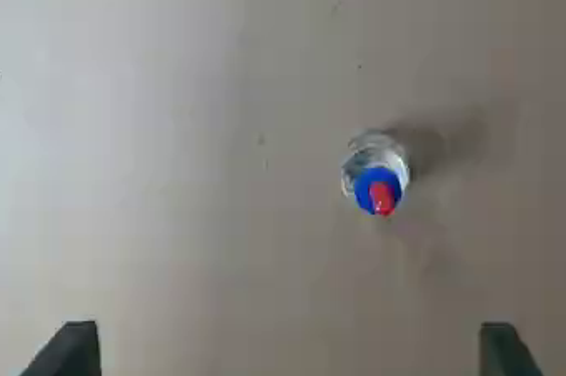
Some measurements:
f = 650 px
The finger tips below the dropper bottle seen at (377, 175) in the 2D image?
Yes.

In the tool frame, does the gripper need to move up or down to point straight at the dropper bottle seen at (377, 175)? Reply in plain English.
In the tool frame, the vertical direction toward the dropper bottle seen at (377, 175) is down.

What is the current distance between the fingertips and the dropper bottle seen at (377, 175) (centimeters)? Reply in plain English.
Straight-line range from the fingertips to the dropper bottle seen at (377, 175): 32.9cm.

